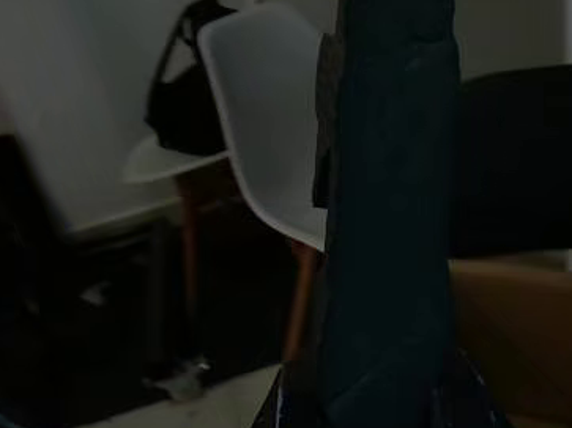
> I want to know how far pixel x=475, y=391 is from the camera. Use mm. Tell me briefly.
I'd say 75 mm.
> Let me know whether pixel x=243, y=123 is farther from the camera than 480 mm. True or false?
True
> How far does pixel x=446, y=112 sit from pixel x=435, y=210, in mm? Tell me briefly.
approx 14 mm
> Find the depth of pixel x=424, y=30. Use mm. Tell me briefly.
Close to 91 mm.
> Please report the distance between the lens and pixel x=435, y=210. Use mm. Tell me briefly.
Pixel x=435, y=210 sits about 87 mm away.
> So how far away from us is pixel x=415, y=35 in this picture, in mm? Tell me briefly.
About 91 mm from the camera.
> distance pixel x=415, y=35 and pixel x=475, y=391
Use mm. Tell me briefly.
It's about 49 mm.
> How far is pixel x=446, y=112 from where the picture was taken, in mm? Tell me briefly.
Looks like 90 mm.
